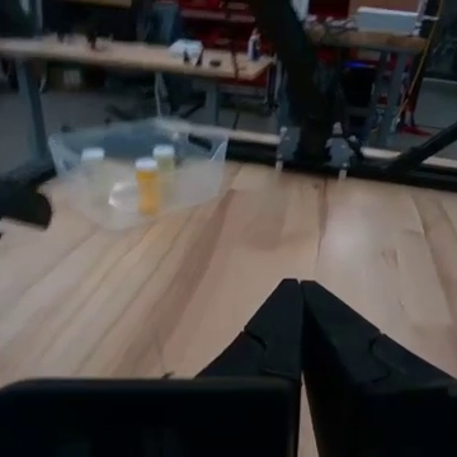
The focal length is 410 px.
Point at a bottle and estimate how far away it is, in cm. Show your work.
Position in the image: (147, 178)
Opposite edges: (147, 158), (147, 215)
Size in the image = 215 - 158 = 57 px
Physical size ≈ 6.9 cm
Depth = focal length · physical size / size in the image = 410 · 6.9 / 57 = 49.6 cm
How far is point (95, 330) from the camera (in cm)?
33.2
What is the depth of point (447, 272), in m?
0.46
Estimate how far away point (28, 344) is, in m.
0.31
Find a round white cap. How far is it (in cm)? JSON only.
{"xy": [165, 150], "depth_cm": 53.5}
